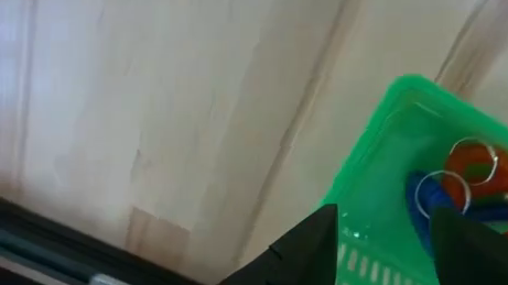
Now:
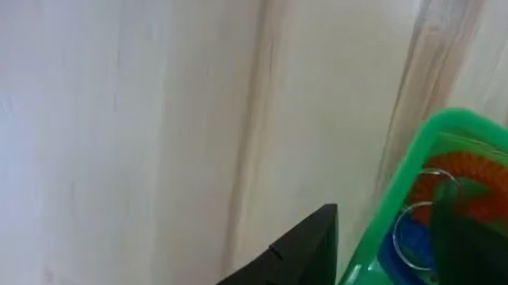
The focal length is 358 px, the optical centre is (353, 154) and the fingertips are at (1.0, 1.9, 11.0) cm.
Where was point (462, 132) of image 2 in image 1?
[470, 126]
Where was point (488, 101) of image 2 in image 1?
[504, 102]
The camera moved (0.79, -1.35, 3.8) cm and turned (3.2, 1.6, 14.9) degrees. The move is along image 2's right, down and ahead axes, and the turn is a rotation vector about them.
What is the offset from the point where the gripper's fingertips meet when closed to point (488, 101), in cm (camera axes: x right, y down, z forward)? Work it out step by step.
Match in image 1: (504, 102)
Lens distortion: small, but the shift is too small to rely on once the turn is undone
Estimated depth ≈ 13.8 cm
Right of the camera = (x − centre x) × depth ÷ focal length = (488 − 353) × 13.8 ÷ 358 = 5.2 cm
Down from the camera = (y − centre y) × depth ÷ focal length = (101 − 154) × 13.8 ÷ 358 = -2.0 cm
Offset = (right, down, depth) − fingertips = (5.2, -2.0, 13.8) − (1.0, 1.9, 11.0) = (4.2, -3.9, 2.8) cm
If I closed now, would that point be between the fingertips? no
